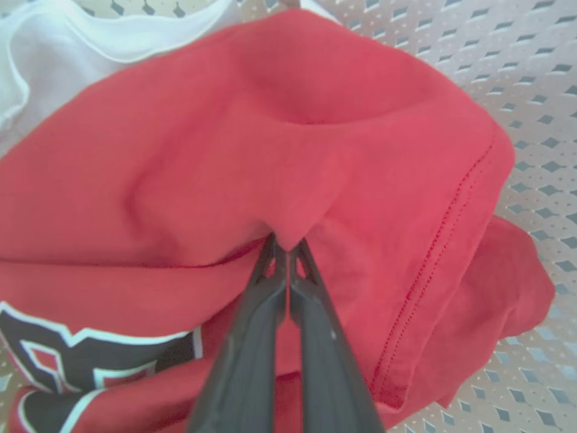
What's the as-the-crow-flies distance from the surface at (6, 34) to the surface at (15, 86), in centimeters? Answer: About 2.6 centimeters
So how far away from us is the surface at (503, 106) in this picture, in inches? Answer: About 6.3 inches
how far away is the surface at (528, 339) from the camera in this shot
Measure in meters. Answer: About 0.148 meters
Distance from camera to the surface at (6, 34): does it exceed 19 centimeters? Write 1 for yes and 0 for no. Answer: 0
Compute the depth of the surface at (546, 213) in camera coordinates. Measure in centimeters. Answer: About 14.9 centimeters
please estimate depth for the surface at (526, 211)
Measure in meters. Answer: About 0.157 meters
